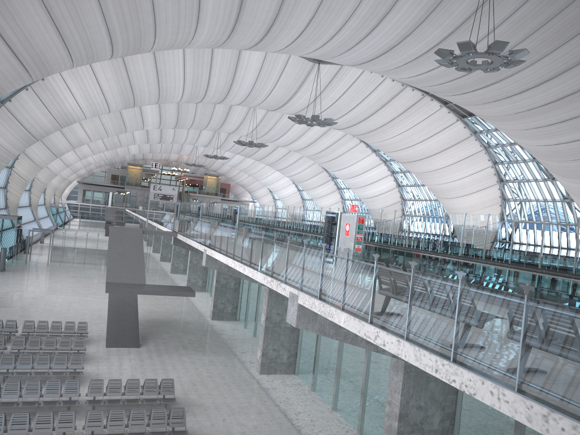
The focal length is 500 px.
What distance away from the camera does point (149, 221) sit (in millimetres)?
45376

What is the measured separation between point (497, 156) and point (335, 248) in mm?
44315

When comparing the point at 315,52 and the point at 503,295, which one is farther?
the point at 315,52

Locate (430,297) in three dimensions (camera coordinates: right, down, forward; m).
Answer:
(1.77, 1.01, 6.30)

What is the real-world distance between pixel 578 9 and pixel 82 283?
36.0 metres

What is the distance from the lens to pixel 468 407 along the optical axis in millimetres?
11575

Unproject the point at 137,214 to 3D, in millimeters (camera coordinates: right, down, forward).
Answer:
(-18428, -377, 60864)

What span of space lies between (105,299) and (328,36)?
2132 cm

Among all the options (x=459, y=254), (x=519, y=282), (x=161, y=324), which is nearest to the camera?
(x=519, y=282)

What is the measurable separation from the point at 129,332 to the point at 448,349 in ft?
66.0

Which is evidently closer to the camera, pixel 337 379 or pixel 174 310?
pixel 337 379

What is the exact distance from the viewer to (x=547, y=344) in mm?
4624

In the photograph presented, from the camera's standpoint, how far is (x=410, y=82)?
35899 mm

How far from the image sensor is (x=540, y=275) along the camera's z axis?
1049 cm

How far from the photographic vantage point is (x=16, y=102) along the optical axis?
3594 centimetres

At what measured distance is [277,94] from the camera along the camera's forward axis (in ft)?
147

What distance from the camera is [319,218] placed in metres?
25.3

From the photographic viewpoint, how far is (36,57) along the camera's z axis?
75.1 feet

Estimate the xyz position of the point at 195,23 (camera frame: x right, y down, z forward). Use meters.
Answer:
(-4.71, -9.68, 25.07)

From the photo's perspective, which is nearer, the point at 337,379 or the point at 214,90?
the point at 337,379

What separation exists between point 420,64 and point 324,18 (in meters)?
8.07

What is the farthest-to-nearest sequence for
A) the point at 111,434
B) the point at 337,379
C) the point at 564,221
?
1. the point at 337,379
2. the point at 111,434
3. the point at 564,221

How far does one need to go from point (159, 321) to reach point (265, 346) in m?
9.45
